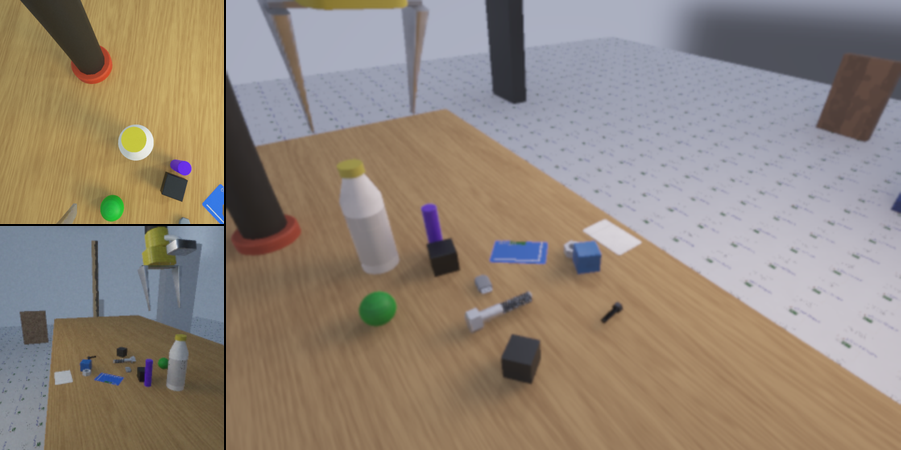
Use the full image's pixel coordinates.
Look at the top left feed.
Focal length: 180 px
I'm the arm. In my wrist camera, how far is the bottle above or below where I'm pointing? 0.033 metres up.
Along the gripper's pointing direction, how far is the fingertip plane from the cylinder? Looks like 0.144 metres.
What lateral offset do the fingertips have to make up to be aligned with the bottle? For the bottle: 0.011 metres left.
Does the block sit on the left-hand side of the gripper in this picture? No
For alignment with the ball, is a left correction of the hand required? Yes
